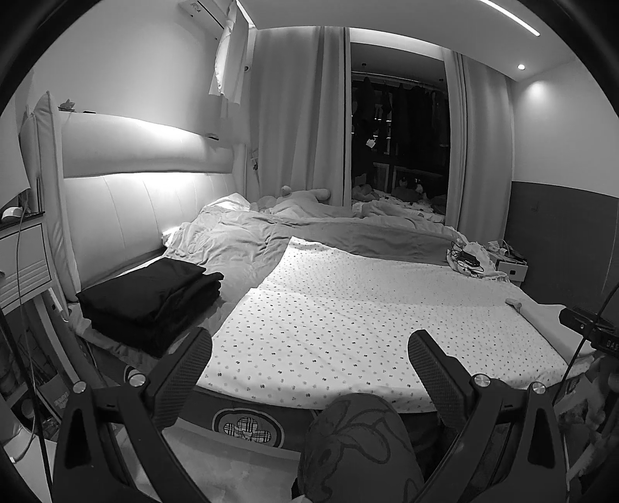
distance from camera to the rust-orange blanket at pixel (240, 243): 0.994 m
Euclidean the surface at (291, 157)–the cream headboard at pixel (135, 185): 1.308 m
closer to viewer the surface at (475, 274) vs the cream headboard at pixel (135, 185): the cream headboard at pixel (135, 185)
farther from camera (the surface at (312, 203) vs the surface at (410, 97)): the surface at (410, 97)
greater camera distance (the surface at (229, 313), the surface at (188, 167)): the surface at (188, 167)
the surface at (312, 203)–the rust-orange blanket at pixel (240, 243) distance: 0.677 m
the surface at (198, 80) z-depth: 1.115 m
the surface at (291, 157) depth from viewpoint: 1.803 m
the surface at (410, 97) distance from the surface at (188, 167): 2.073 m
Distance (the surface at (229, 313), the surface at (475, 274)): 1.063 m
